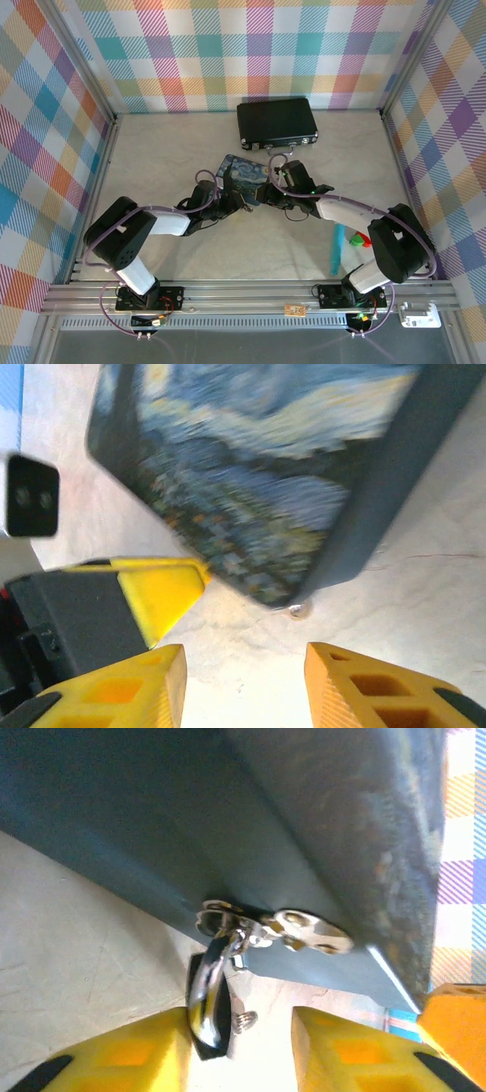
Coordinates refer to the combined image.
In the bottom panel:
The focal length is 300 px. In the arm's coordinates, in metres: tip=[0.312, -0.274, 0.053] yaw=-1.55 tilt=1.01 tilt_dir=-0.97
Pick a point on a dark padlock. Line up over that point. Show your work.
Dark padlock: at (209, 995)
Spot straight below the gripper: (170, 1005)
Gap right in the picture ≈ -0.020 m (measured parallel to the ground, though from here the point appears right of the landing spot)
Gap up in the picture ≈ 0.013 m
Picture right, in the arm's axes = (cos(yaw), sin(yaw)) = (cos(-1.55), sin(-1.55)) = (0.021, -1.000)
Picture up, in the arm's axes = (-sin(yaw), cos(yaw)) = (1.000, 0.021)
Move = gap right × picture right + gap up × picture up = -0.020 × (0.021, -1.000) + 0.013 × (1.000, 0.021) = (0.013, 0.020) m
Goal = tip + move = (0.312, -0.274) + (0.013, 0.020) = (0.325, -0.254) m
Distance to move = √(0.013² + 0.020²) = 0.024 m
Lined up to begin with (within 0.02 m)? 0.024 ≥ 0.02, so no
